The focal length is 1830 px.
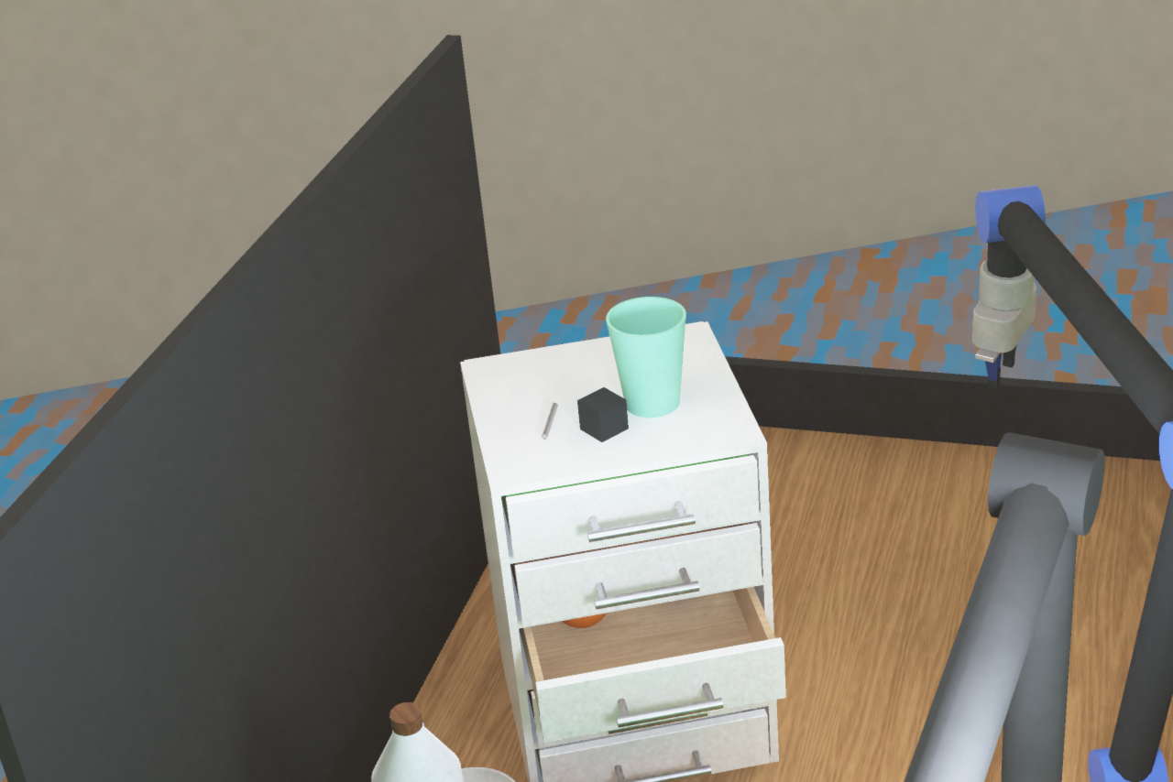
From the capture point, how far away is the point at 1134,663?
5.653 ft

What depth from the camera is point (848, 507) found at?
249.6 cm

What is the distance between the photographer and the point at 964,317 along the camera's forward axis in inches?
184.52

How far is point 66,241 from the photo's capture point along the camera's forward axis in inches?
179.47

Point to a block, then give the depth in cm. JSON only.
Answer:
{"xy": [603, 414], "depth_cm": 187.5}

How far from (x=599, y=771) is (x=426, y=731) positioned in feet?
1.094

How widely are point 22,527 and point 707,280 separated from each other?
137.62 inches

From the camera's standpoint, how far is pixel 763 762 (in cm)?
207.2

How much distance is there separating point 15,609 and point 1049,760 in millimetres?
905

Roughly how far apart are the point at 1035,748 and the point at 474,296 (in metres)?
1.286

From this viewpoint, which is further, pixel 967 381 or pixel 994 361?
pixel 967 381

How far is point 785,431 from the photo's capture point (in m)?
2.668

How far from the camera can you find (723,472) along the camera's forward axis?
73.12 inches

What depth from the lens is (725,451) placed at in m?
1.860

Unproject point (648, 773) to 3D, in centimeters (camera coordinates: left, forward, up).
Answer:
(-6.9, 205.0, -42.8)

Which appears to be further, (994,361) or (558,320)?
(558,320)

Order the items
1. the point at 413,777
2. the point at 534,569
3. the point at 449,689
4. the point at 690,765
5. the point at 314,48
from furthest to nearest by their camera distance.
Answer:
the point at 314,48 → the point at 449,689 → the point at 690,765 → the point at 534,569 → the point at 413,777

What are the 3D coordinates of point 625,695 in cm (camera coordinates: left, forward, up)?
(-4.0, 187.2, -31.1)
